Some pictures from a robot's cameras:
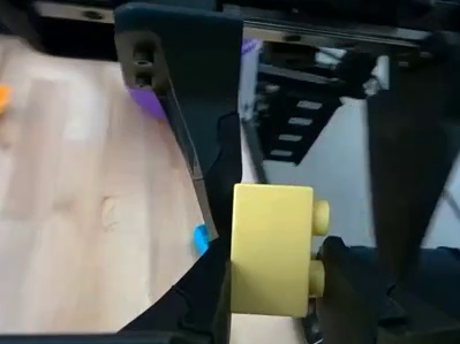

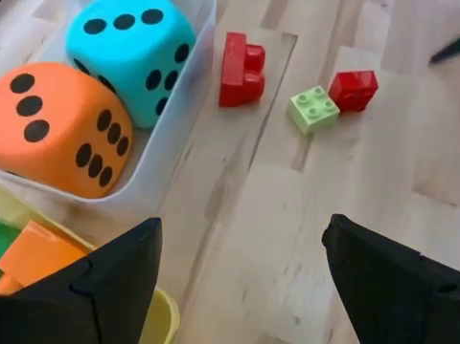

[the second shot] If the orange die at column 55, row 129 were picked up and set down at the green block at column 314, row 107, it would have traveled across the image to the right.
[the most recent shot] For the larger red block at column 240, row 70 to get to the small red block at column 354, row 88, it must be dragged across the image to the right.
